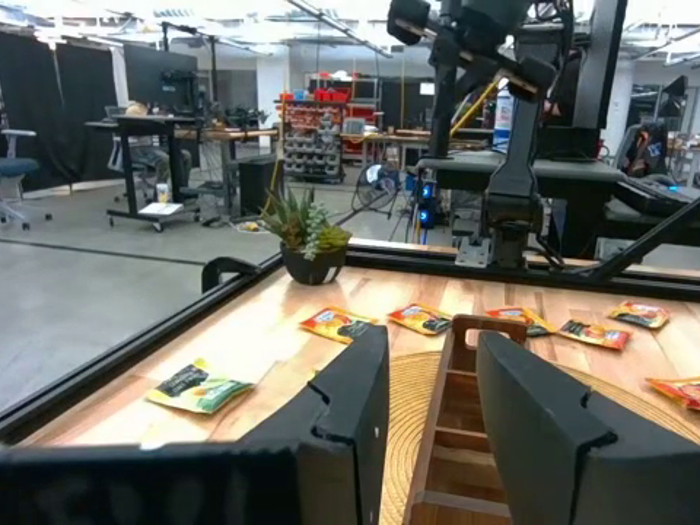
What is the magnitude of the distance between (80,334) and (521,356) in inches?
90.54

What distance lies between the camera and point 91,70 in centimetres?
440.3

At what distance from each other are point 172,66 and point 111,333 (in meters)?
2.796

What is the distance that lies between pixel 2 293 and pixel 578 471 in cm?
293.3

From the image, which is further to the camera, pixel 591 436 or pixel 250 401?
pixel 250 401

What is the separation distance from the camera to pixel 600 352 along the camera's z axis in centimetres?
55.9

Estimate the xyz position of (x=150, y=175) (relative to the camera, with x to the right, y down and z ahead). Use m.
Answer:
(-1.710, -0.752, 4.273)

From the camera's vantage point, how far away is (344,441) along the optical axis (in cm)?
6.0

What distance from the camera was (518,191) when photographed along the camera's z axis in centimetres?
66.7

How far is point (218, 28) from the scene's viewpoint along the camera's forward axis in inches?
175.74

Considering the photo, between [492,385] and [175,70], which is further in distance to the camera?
[175,70]

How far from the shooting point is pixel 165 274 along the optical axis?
8.616ft

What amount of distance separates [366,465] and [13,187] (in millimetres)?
4851

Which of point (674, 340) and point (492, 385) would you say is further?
point (674, 340)

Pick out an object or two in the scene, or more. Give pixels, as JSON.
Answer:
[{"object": "tray", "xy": [467, 371]}]

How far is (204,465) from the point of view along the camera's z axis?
3.7 centimetres

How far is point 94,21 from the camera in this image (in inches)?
171.78

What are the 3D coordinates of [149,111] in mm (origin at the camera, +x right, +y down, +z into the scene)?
(-1626, -1235, 4033)
